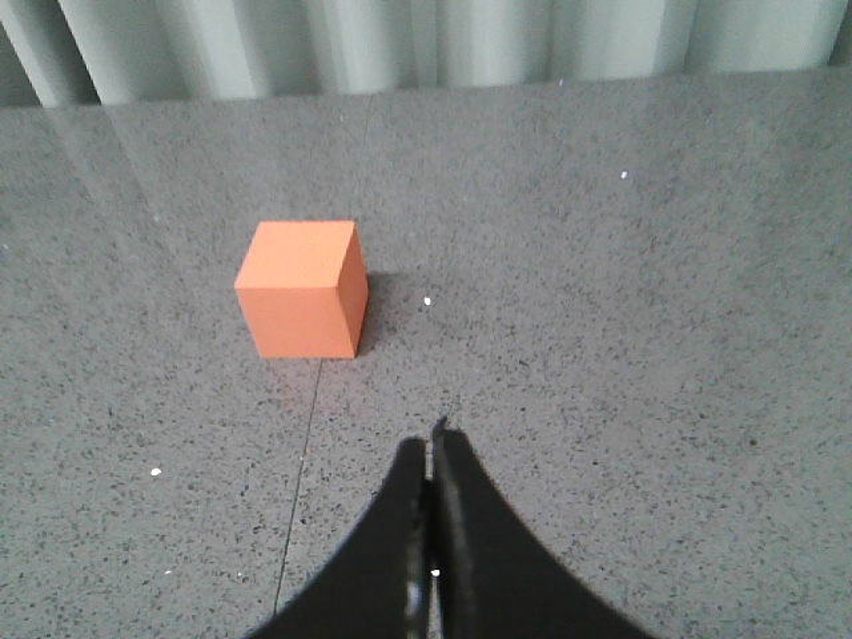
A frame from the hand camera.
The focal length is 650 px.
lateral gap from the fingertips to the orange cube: left by 2.9 inches
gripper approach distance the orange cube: 9.8 inches
